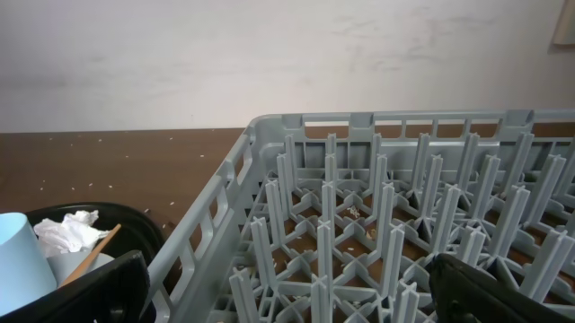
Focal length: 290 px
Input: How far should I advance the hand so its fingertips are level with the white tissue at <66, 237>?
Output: 8.0 inches
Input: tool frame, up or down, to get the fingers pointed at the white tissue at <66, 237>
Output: down
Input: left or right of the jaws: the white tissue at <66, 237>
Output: left
